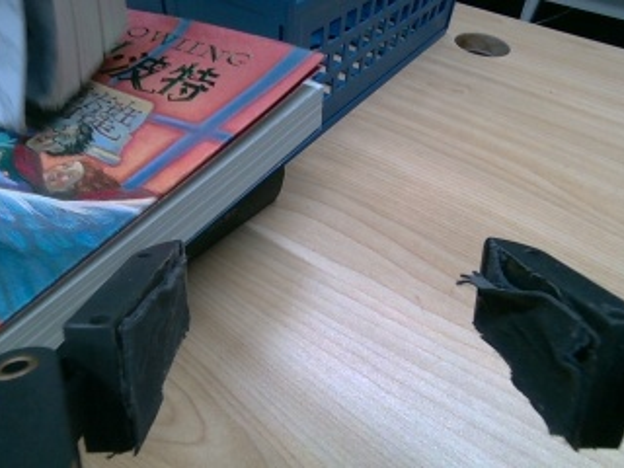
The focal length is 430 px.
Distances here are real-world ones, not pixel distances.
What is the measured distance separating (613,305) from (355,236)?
6.06 inches

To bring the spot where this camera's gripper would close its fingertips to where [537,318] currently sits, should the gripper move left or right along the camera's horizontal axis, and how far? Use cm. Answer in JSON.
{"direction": "right", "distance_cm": 3.7}

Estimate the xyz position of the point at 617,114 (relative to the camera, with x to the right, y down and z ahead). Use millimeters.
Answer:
(228, -90, 324)

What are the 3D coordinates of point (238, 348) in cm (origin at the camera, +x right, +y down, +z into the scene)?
(-3.0, 4.7, 17.5)

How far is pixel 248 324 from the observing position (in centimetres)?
18.2

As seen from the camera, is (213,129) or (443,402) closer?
(213,129)

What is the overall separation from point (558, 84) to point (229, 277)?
12.40 inches

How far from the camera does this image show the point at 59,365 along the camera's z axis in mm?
59

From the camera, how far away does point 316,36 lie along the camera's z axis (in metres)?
0.224

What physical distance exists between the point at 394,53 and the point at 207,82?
0.693 ft

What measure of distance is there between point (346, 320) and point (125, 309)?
0.133 metres

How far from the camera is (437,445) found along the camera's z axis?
0.157 meters

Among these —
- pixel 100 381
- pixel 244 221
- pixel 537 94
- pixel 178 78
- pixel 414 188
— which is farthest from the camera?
pixel 537 94

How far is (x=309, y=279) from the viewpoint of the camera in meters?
0.201

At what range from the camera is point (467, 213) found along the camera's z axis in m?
0.240

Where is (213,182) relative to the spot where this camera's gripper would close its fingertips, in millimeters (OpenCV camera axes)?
(-36, -23, 23)

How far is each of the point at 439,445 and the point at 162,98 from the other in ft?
0.531

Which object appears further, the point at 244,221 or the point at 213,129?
the point at 244,221

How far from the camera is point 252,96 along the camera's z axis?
5.81 inches

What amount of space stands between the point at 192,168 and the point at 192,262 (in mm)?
86

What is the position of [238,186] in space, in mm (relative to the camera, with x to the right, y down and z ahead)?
(-26, -17, 149)

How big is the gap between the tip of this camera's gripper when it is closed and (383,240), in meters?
0.113

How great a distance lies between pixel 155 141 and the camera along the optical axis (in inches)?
5.25

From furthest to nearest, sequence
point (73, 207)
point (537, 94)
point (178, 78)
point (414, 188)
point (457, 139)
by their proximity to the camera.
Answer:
point (537, 94) → point (457, 139) → point (414, 188) → point (178, 78) → point (73, 207)

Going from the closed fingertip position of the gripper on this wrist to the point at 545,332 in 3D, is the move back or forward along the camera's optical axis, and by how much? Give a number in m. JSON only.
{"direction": "back", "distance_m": 0.036}

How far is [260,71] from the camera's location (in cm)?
15.8
